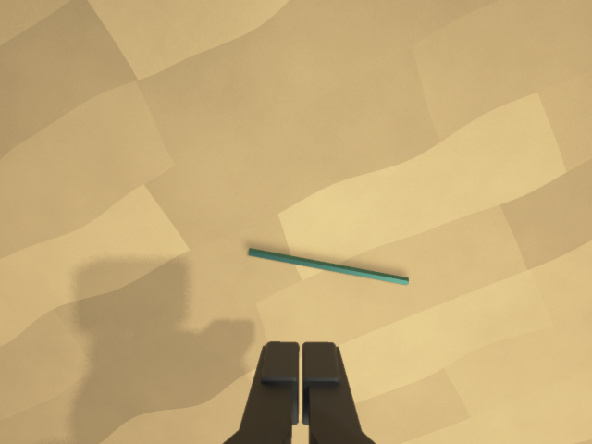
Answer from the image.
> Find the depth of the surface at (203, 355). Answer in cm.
19.2 cm
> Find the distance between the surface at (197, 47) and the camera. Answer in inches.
5.9 in
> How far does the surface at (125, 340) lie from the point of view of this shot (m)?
0.190 m
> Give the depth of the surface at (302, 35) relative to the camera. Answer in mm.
147 mm
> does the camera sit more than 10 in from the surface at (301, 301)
no
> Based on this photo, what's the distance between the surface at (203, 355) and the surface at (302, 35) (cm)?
14.9 cm
